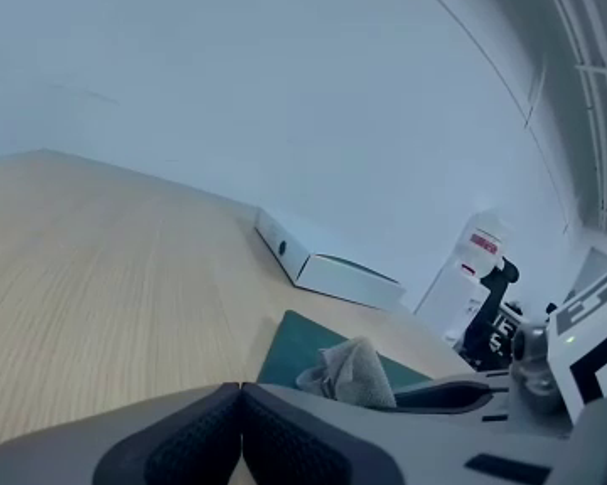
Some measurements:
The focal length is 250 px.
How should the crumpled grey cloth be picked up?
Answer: Pinch a raised fold
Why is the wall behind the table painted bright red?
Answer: The wall isn't red; it looks pale bluish-white.
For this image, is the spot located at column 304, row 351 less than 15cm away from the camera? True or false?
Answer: False
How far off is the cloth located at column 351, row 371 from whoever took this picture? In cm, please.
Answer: 15.4cm
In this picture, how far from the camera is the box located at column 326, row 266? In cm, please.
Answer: 41.2cm
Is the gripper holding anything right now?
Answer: No, nothing
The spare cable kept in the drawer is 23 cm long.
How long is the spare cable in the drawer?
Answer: 23 cm
